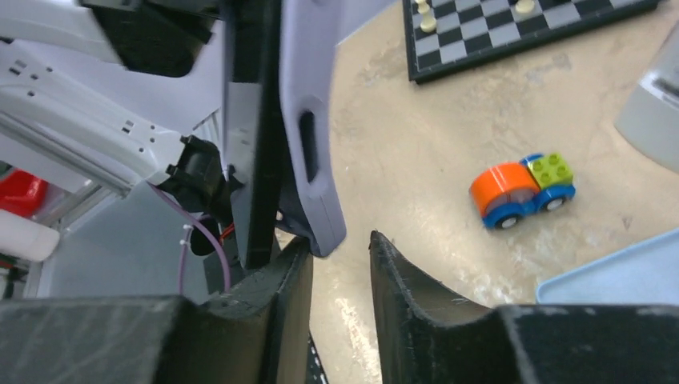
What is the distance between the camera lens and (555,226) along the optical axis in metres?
0.356

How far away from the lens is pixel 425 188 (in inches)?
17.51

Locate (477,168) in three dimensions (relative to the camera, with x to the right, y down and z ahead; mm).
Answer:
(162, -35, 426)

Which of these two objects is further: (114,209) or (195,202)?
(114,209)

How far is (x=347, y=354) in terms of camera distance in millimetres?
387

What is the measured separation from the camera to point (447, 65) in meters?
0.505

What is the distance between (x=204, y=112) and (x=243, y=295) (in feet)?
2.478

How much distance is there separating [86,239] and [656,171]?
963mm

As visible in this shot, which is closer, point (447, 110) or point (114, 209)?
point (447, 110)

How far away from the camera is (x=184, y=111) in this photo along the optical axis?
28.72 inches

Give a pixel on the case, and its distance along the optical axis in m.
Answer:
(309,105), 0.079 m

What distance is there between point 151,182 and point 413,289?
452 mm

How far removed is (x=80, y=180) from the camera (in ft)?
3.108

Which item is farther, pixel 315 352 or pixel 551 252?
pixel 315 352

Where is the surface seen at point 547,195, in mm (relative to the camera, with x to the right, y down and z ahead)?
(201, -1, 345)

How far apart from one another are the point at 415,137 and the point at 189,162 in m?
0.309

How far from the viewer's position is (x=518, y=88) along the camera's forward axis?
456 millimetres

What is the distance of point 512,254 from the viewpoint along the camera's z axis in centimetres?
36.1
